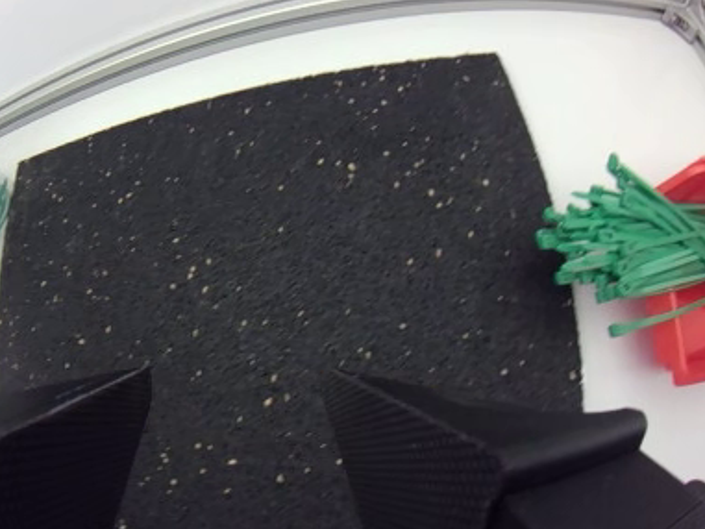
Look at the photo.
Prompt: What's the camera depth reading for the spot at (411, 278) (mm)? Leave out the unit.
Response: 326

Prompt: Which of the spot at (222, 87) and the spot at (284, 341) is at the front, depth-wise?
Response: spot at (284, 341)

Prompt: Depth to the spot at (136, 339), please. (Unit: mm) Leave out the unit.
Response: 335

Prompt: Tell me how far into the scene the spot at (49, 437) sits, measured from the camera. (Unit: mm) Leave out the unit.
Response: 53

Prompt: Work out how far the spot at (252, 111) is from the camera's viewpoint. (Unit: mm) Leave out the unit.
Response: 386

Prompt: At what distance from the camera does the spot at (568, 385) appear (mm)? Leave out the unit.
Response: 291

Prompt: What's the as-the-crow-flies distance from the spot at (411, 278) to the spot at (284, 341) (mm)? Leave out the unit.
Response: 111

